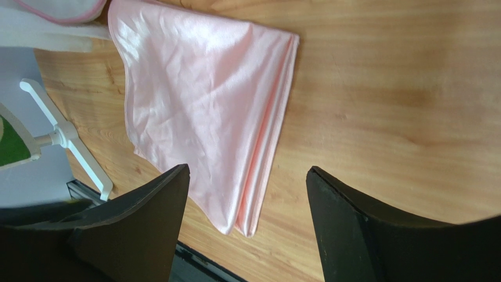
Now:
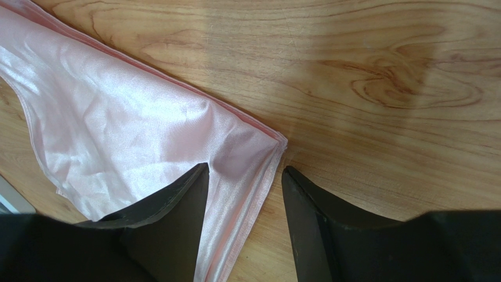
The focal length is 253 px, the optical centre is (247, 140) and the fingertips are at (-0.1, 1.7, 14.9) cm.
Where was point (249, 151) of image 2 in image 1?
[274, 53]
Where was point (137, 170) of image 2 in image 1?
[197, 102]
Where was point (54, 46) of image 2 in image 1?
[158, 9]
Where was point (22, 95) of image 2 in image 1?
[127, 64]
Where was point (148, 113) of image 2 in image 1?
[210, 48]
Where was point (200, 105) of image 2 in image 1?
[244, 25]
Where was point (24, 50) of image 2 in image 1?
[137, 20]
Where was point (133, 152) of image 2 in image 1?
[196, 87]
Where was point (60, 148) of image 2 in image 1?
[144, 103]
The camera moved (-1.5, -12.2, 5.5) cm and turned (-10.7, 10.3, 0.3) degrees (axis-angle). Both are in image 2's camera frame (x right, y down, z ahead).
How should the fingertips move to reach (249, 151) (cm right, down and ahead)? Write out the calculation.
Same point in image 1: (274, 53)
Lens distortion: small
Without the rotation = (274, 53) rotated by (10.7, -10.3, -0.3) degrees = (228, -4)
Parallax in y = -4 - 151 = -155 px
Pixels from centre = -4 - 140 = -144 px
Depth = (focal length * move down - pixels from centre * move ahead) / parallax = (253 * (-12.2) - (-144) * 5.5) / (-155) = (-3086.6 - (-792)) / (-155) = -2294.6 / (-155) = 14.8 cm
Right of the camera = (x - centre x) * depth / focal length = (249 - 247) * 14.8 / 253 = 0.1 cm
Down from the camera = (y - centre y) * depth / focal length = (151 - 140) * 14.8 / 253 = 0.6 cm
From the fingertips = (right, down, depth) - fingertips = (0.1, 0.6, 14.8) - (-0.1, 1.7, 14.9) = (0.2, -1.1, -0.1) cm
Is that point where the fingertips would close? maybe
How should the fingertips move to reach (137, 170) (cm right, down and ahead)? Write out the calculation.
Same point in image 1: (197, 102)
Lens distortion: small
Without the rotation = (197, 102) rotated by (10.7, -10.3, -0.3) degrees = (143, 48)
Parallax in y = 48 - 170 = -122 px
Pixels from centre = 48 - 140 = -92 px
Depth = (focal length * move down - pixels from centre * move ahead) / parallax = (253 * (-12.2) - (-92) * 5.5) / (-122) = (-3086.6 - (-506)) / (-122) = -2580.6 / (-122) = 21.2 cm
Right of the camera = (x - centre x) * depth / focal length = (137 - 247) * 21.2 / 253 = -9.2 cm
Down from the camera = (y - centre y) * depth / focal length = (170 - 140) * 21.2 / 253 = 2.5 cm
From the fingertips = (right, down, depth) - fingertips = (-9.2, 2.5, 21.2) - (-0.1, 1.7, 14.9) = (-9.1, 0.8, 6.3) cm
Is that point where the fingertips would close? no
